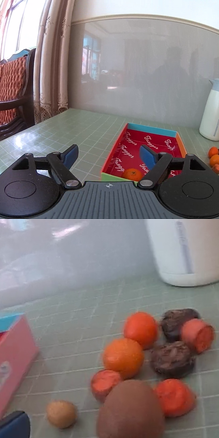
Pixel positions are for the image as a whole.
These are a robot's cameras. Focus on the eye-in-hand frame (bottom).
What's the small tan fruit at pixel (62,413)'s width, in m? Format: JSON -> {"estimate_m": 0.028}
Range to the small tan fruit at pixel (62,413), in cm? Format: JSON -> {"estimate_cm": 24.4}
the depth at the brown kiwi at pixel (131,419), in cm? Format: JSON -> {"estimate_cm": 19.0}
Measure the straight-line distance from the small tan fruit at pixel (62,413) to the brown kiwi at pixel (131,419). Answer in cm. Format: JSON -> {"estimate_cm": 8.0}
